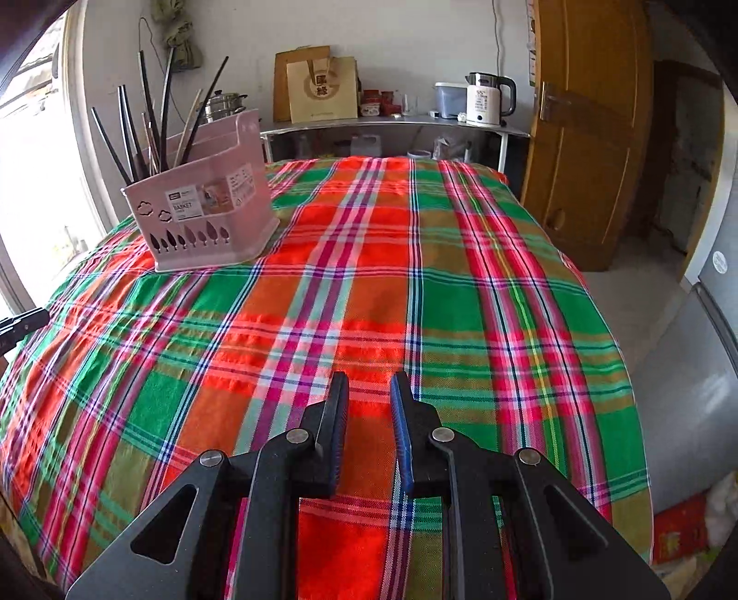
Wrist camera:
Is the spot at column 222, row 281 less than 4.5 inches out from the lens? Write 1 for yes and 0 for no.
0
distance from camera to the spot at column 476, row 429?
~5.1 inches
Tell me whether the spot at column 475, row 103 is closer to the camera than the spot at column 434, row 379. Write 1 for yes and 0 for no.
0
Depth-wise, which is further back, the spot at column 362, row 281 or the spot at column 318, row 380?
the spot at column 362, row 281
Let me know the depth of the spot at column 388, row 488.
~4.5 inches
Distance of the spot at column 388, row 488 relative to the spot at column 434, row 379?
~2.6 inches
